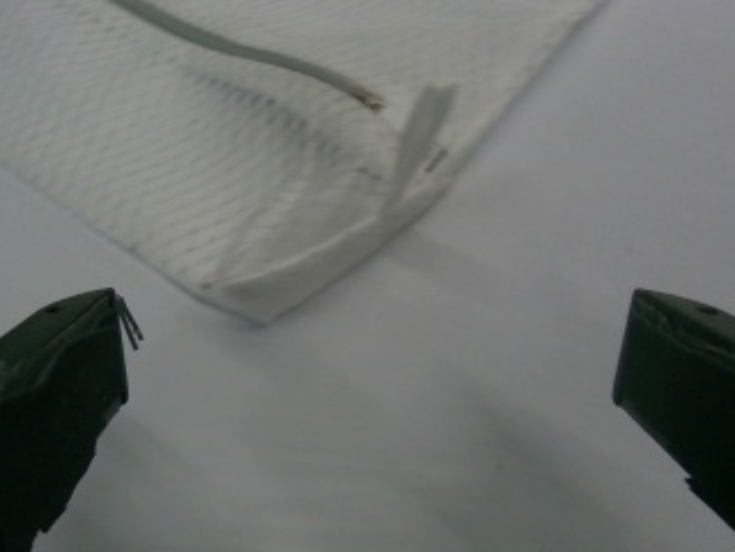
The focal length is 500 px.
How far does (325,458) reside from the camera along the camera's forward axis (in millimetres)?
114

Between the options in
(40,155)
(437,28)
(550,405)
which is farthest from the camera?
(437,28)

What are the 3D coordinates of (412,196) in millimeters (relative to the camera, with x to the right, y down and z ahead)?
(13, -24, 151)

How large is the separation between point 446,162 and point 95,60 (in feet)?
0.42

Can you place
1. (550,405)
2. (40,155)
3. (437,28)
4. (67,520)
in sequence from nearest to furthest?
(67,520) → (550,405) → (40,155) → (437,28)

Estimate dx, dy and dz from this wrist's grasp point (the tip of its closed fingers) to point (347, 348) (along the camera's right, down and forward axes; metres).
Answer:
(-0.004, 0.012, 0.015)

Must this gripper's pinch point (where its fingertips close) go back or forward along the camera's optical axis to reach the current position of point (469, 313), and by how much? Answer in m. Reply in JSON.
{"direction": "forward", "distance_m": 0.022}

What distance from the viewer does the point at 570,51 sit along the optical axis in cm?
18.8

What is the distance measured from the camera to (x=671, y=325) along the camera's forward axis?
78mm

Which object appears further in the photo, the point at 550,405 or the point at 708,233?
the point at 708,233

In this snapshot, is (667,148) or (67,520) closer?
(67,520)

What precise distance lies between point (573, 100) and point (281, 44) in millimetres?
104

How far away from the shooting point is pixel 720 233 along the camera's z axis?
15.3 centimetres

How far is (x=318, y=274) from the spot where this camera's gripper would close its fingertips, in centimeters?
2.7

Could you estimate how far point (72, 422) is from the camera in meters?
0.07

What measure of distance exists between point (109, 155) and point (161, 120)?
0.068ft

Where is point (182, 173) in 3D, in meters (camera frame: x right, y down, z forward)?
(-0.057, -0.032, 0.150)

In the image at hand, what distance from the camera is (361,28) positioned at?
18.5cm

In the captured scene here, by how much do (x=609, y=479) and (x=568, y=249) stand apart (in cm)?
6.1

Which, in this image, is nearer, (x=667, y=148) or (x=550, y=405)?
(x=550, y=405)

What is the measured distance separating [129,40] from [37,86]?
3.6 centimetres

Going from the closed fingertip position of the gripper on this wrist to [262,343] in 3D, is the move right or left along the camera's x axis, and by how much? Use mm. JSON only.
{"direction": "left", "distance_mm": 26}

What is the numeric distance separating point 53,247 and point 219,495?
0.09 metres

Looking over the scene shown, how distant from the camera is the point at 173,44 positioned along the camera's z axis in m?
0.17

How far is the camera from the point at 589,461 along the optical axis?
0.389 ft

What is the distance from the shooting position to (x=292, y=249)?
0.14m

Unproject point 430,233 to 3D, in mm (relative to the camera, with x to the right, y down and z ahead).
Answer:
(18, -12, 146)
